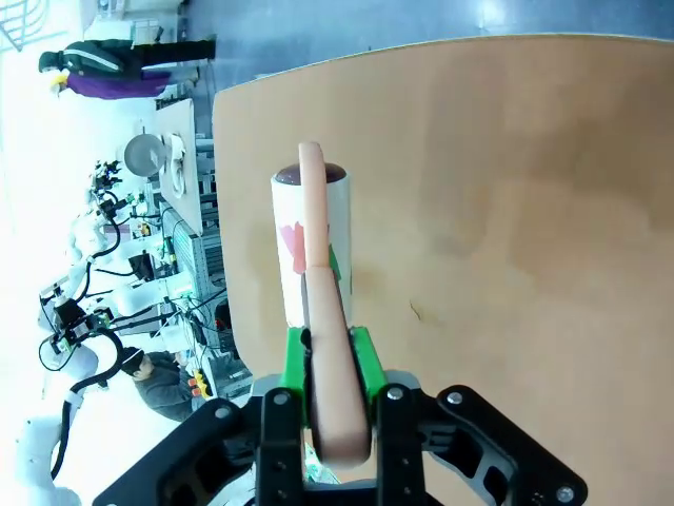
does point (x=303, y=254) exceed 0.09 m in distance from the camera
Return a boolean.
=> true
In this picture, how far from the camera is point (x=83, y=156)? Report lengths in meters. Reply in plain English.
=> About 3.97 m from the camera.
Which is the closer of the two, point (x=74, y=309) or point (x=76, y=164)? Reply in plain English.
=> Going with point (x=74, y=309).
